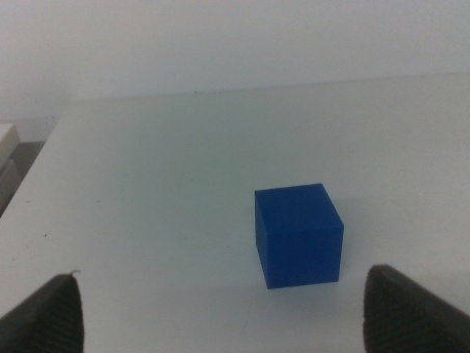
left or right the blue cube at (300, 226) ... Right
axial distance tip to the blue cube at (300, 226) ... 16.3 cm
